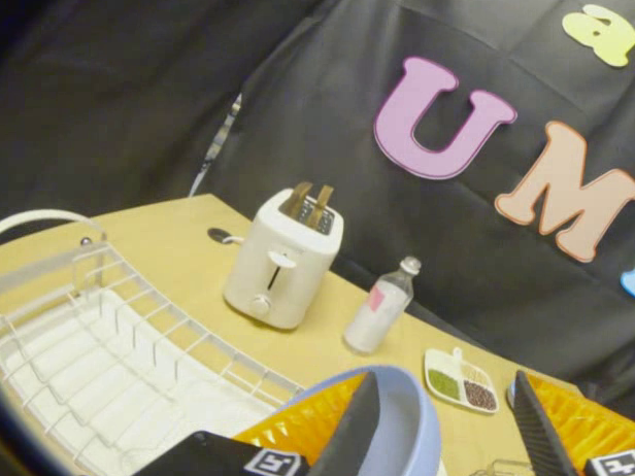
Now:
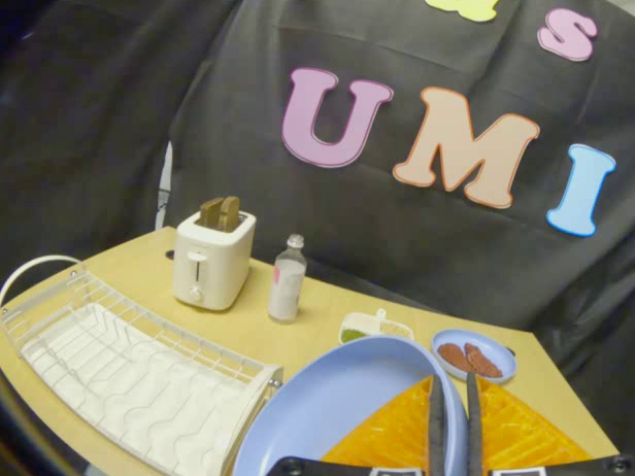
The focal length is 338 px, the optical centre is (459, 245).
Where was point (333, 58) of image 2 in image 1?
[457, 58]
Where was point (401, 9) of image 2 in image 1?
[538, 28]
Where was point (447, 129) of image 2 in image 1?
[561, 170]
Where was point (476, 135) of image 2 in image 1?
[584, 183]
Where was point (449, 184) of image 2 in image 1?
[545, 228]
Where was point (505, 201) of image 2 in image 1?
[589, 255]
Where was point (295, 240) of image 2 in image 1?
[410, 264]
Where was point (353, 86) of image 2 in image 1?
[474, 95]
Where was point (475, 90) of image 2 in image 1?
[594, 136]
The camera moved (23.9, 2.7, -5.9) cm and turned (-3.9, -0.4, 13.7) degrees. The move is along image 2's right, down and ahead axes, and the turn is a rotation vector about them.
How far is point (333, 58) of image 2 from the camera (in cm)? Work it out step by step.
Match in image 1: (457, 58)
Lens distortion: too large to triangulate
Depth by eye ≈ 81.4 cm
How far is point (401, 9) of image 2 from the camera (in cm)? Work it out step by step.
Match in image 1: (538, 28)
Lens distortion: too large to triangulate
Depth by eye ≈ 80.1 cm
